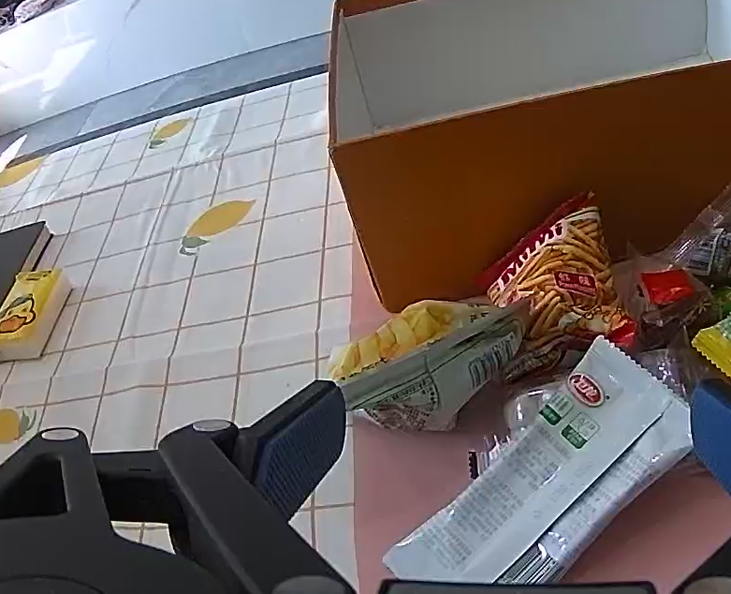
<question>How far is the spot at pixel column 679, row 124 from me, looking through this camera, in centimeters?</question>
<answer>about 31.6cm</answer>
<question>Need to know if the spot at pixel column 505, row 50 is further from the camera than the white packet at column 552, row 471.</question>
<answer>yes</answer>
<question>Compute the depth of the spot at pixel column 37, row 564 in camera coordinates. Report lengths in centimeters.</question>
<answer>about 6.8cm</answer>
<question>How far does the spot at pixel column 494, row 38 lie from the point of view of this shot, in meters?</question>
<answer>about 0.495m</answer>
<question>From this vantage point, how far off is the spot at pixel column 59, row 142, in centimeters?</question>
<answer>about 176.0cm</answer>
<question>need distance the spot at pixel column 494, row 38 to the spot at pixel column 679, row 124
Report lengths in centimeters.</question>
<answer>about 21.8cm</answer>
